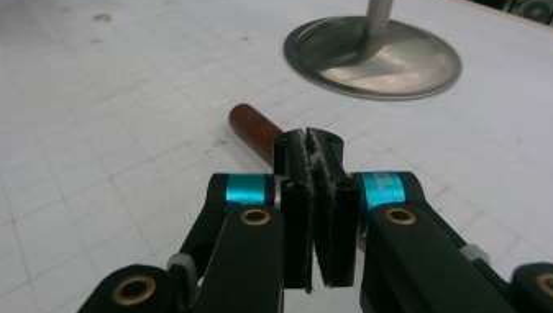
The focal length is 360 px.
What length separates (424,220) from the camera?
0.226ft

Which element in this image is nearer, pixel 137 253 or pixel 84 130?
pixel 137 253

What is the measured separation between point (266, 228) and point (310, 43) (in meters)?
0.267

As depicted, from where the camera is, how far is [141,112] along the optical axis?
23.8cm

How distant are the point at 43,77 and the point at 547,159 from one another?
0.348 m

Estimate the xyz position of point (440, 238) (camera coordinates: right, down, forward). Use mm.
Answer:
(29, 15, 65)

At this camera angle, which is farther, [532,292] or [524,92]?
[524,92]

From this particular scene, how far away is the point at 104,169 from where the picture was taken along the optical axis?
0.651 feet

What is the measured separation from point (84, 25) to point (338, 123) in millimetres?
272

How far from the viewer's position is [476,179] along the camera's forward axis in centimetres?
19.9

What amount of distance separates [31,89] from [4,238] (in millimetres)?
137

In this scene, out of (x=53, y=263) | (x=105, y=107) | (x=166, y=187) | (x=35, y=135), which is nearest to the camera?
(x=53, y=263)

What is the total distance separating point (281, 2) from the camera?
0.392 metres

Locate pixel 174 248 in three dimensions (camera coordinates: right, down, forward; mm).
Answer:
(-47, 42, 164)

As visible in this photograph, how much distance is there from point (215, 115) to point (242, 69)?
62 millimetres

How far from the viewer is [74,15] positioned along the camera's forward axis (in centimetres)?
35.7

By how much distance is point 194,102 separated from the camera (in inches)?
9.73

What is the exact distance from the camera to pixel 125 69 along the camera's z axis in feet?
0.916

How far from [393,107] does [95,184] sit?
0.193 metres

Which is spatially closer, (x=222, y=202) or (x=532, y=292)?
(x=532, y=292)

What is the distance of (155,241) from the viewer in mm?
166

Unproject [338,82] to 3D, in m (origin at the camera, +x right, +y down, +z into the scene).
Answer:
(0.046, -0.055, 0.263)

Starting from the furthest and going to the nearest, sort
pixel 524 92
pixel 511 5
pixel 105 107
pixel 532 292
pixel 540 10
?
pixel 511 5 → pixel 540 10 → pixel 524 92 → pixel 105 107 → pixel 532 292
